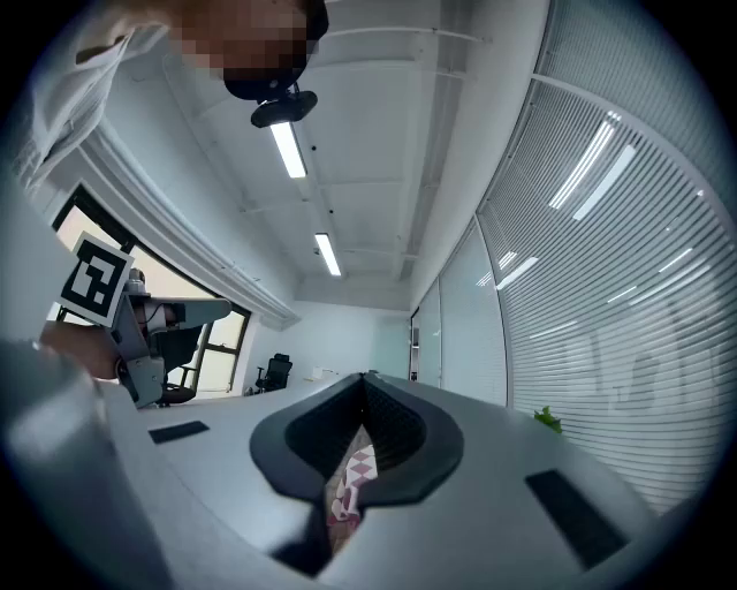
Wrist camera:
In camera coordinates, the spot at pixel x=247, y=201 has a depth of 244 centimetres.
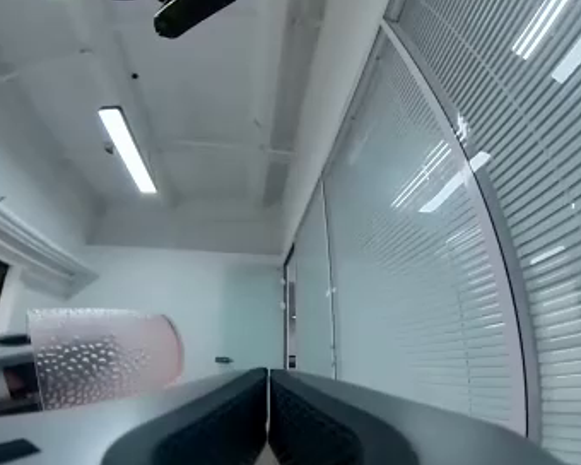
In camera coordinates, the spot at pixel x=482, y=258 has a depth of 52 centimetres.
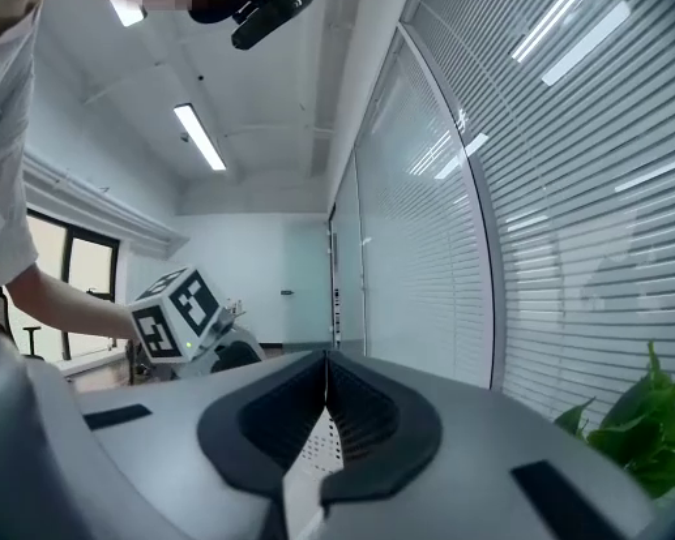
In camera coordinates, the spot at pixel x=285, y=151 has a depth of 306 centimetres.
